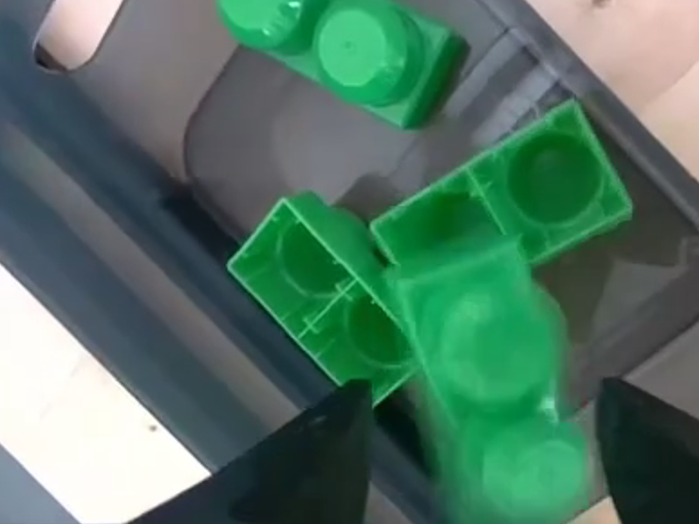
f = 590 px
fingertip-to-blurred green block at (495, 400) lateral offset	right: 0.2 inches
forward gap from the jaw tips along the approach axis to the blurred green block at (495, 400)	1.5 inches
